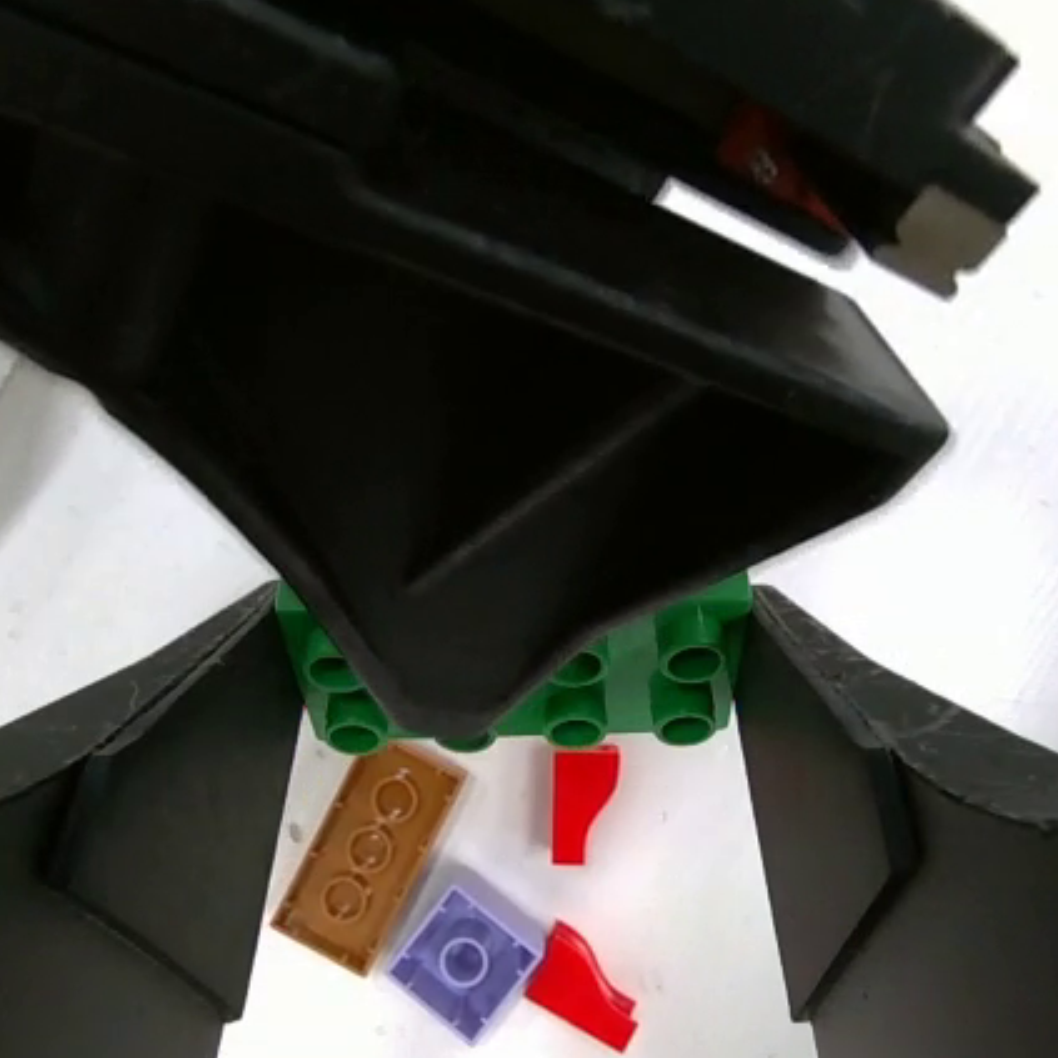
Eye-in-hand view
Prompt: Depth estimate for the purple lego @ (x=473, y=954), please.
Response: Around 27 cm

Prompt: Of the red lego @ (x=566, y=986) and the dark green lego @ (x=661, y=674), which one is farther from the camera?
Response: The red lego

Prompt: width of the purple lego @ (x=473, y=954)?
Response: Around 3 cm

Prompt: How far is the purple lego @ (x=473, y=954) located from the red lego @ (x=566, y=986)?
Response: Around 3 cm

